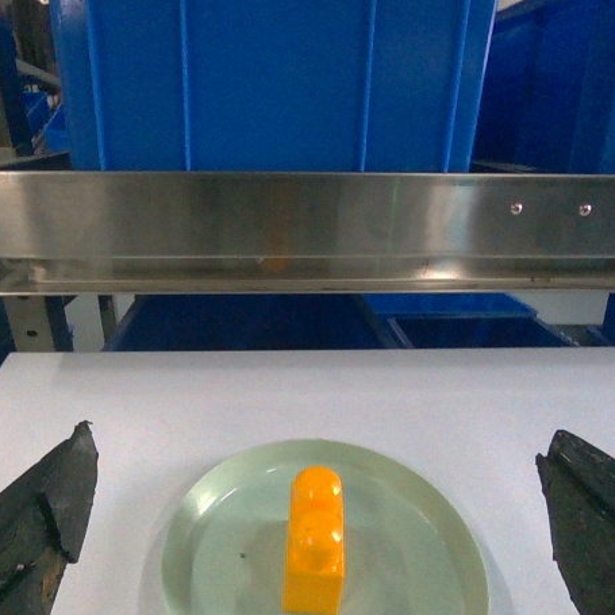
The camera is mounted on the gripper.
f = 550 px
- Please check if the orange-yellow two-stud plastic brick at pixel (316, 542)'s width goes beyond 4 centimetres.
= no
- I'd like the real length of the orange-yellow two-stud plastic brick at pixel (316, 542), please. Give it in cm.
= 7.8
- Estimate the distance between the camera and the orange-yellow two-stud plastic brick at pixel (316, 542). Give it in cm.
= 27.7
